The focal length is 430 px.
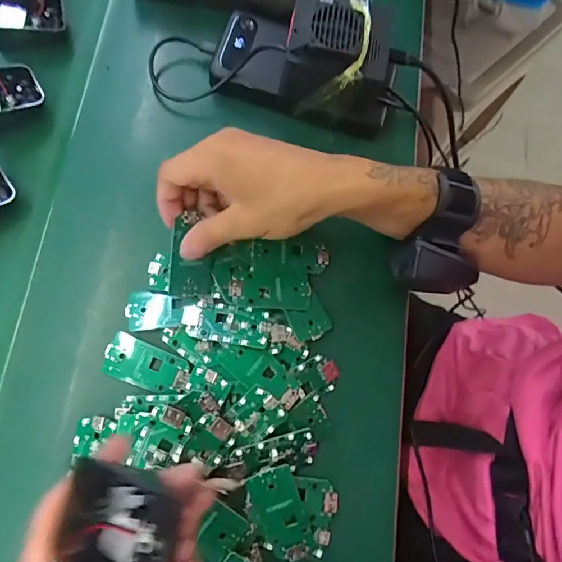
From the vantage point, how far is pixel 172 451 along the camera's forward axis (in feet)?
0.95

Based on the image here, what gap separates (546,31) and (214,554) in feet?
2.93

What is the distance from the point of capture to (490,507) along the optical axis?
0.39 meters

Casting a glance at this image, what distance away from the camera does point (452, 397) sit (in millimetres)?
449

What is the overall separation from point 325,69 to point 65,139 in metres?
0.23

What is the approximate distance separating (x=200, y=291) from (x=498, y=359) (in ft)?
1.02

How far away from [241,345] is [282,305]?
4.5 cm

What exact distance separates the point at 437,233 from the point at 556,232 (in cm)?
8.8

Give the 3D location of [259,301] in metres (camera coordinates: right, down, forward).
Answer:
(-0.017, 0.015, 0.330)

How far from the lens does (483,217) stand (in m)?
0.32

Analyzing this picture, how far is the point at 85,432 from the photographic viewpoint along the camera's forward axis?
0.30 metres

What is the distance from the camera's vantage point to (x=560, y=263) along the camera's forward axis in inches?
13.58

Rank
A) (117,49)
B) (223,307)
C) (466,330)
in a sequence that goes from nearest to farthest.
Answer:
1. (223,307)
2. (117,49)
3. (466,330)

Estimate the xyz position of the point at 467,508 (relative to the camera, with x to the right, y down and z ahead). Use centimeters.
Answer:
(16.7, 20.4, 40.7)

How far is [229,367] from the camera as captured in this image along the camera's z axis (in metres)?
0.31

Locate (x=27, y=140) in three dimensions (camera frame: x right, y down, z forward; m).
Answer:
(-0.216, -0.120, 0.355)

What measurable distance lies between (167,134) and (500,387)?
39.1 centimetres

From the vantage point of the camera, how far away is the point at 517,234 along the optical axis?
0.33 m

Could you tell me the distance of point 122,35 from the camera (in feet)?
1.24

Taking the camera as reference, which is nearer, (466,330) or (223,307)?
(223,307)

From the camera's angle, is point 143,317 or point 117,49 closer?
point 143,317

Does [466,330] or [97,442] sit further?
[466,330]

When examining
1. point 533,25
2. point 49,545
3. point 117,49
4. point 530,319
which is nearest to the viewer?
point 49,545
